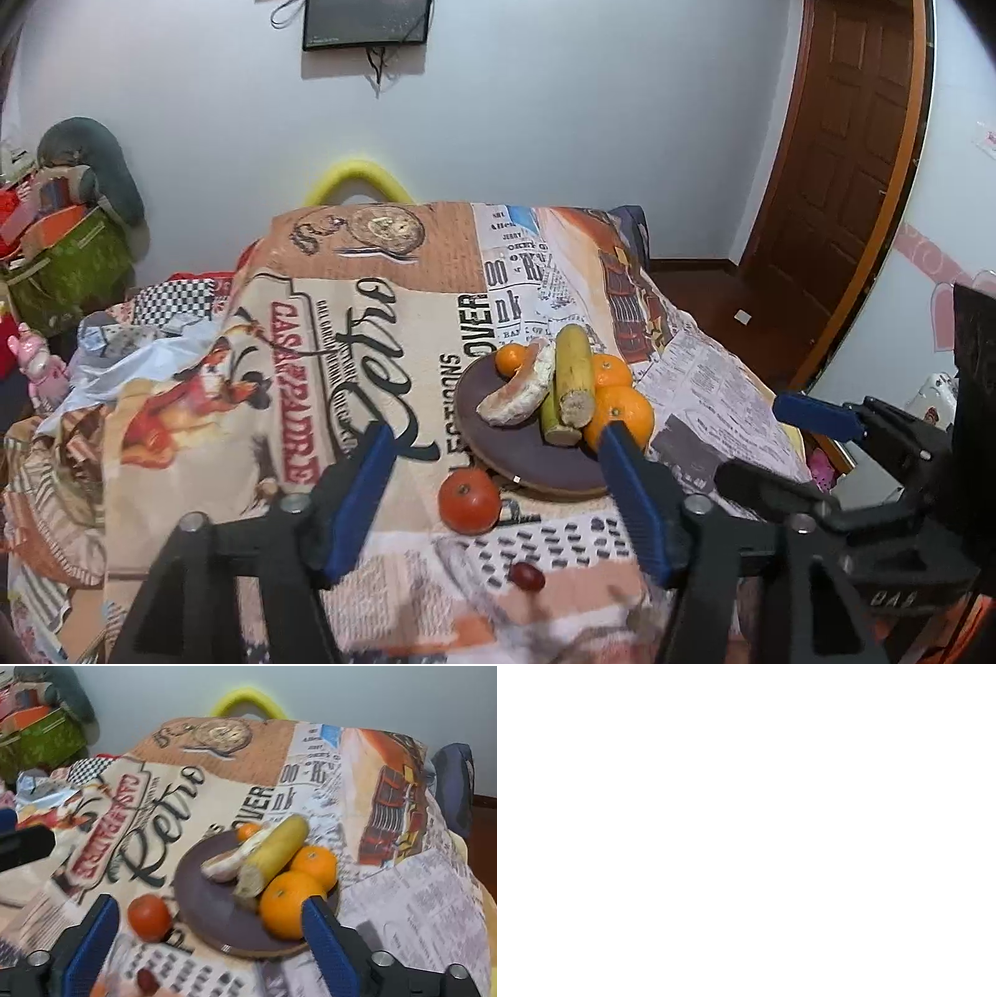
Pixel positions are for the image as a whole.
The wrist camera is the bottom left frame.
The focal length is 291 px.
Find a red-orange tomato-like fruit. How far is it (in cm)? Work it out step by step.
Location: (148, 917)
Opposite edges: (139, 896), (161, 940)
Size in pixels = √((161 − 139)² + (940 − 896)²) = 49 px
Real size ≈ 5.1 cm
Depth = focal length × real size ÷ size in pixels = 291 × 5.1 ÷ 49 = 30.3 cm
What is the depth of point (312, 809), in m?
0.435
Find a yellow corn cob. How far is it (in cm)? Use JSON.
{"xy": [275, 854], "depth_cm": 28.6}
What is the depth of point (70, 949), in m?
0.080
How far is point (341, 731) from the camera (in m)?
0.557
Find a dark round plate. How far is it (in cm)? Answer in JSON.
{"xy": [217, 919], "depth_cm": 30.0}
